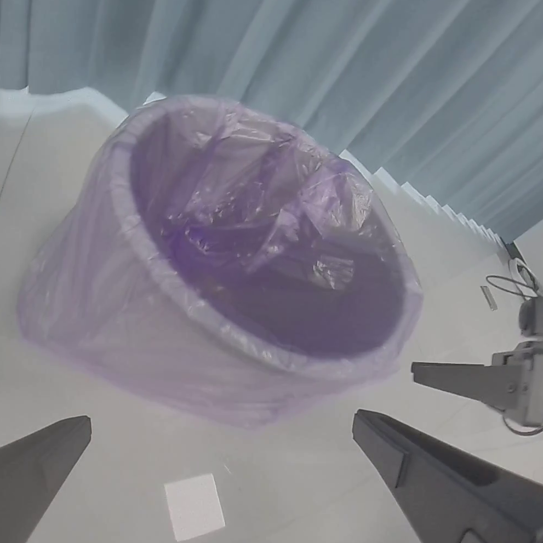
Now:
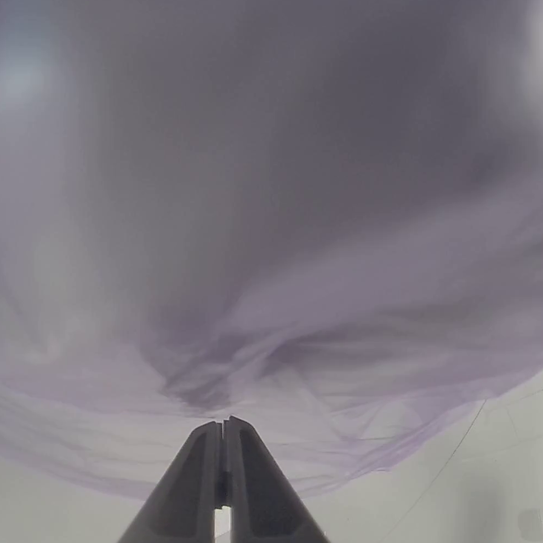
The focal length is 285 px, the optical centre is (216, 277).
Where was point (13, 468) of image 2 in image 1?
[53, 403]
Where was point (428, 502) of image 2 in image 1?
[346, 499]
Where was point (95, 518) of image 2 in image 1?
[101, 443]
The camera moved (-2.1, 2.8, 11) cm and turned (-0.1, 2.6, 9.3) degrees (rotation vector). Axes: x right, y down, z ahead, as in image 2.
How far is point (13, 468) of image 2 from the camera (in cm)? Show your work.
In image 1: (53, 403)
Lens distortion: too large to triangulate
Depth by eye ≈ 14.8 cm
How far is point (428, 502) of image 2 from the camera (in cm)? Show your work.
In image 1: (346, 499)
Lens distortion: too large to triangulate
Depth by eye ≈ 22.5 cm
